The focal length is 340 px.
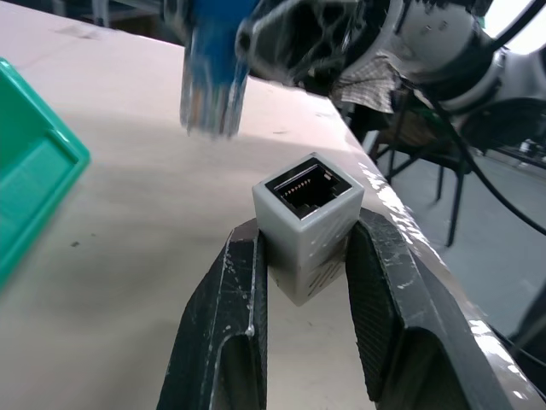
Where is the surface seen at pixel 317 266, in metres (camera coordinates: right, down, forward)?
(0.011, 0.015, 0.086)

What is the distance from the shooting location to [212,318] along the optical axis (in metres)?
0.06

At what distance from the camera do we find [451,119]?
0.867 ft

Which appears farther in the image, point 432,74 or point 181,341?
point 432,74

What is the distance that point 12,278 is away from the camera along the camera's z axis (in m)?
0.15

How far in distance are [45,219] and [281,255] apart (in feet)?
0.49

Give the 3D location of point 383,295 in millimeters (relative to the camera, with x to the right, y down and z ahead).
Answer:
(21, 17, 63)

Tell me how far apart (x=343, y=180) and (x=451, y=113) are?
225 millimetres

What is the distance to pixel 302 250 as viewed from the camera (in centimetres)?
7.6

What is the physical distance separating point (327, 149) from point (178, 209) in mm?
210

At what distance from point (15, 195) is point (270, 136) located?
0.823 feet

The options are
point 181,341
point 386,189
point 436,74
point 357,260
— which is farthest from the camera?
point 386,189

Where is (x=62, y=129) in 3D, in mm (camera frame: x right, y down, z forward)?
(-123, -45, 195)

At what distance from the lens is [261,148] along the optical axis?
1.095 ft

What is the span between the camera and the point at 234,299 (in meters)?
0.06

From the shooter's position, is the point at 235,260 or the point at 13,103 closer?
the point at 235,260

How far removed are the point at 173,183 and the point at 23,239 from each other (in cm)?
10.4

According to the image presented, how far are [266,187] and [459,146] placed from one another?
257mm

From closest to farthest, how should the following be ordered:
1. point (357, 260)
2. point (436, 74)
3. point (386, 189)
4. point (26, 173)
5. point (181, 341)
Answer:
point (181, 341) < point (357, 260) < point (26, 173) < point (436, 74) < point (386, 189)

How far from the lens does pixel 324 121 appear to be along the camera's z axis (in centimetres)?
45.1

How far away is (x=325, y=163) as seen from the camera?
0.278 feet

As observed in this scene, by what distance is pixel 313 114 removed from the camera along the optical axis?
18.33 inches

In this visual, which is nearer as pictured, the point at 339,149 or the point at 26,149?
the point at 26,149
